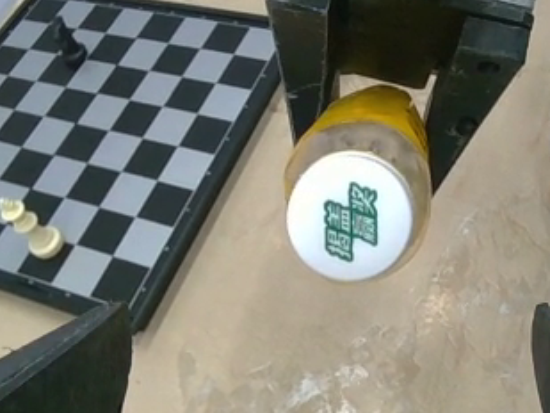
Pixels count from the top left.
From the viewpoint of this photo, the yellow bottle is 15.8 cm away.
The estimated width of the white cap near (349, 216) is 2.9 cm.
